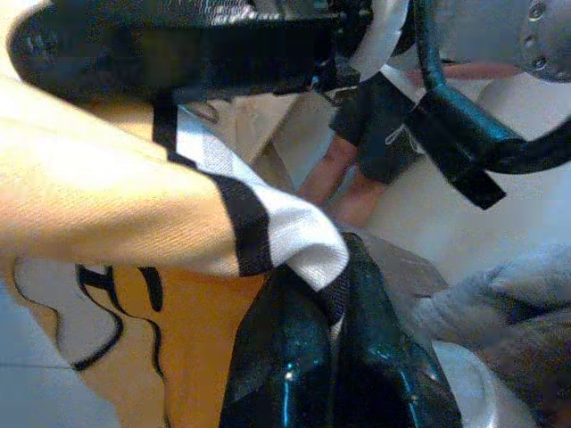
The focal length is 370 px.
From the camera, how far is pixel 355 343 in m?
0.061

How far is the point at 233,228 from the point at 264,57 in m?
0.052

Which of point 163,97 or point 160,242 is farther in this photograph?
point 163,97

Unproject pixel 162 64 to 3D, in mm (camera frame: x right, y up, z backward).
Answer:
(-27, 33, -78)

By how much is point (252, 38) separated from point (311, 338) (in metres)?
0.069

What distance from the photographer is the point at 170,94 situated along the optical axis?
0.085 metres

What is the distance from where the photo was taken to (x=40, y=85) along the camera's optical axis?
0.257ft

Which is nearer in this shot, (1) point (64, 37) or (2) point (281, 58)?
(1) point (64, 37)

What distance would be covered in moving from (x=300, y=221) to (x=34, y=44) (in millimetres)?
65

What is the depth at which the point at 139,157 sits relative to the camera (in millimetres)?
63

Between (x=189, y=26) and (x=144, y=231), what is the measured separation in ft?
0.148

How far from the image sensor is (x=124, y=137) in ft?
0.231

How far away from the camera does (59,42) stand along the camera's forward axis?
0.073 meters

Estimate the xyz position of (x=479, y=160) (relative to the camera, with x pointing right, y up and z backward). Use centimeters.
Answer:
(4.8, 1.4, -9.2)

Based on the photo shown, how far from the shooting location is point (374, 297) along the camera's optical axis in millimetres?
66

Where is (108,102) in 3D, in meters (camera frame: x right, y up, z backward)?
(-0.041, 0.026, -0.082)

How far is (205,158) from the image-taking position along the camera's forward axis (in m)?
0.085

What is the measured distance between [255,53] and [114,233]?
0.056m

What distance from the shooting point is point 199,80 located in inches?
3.36
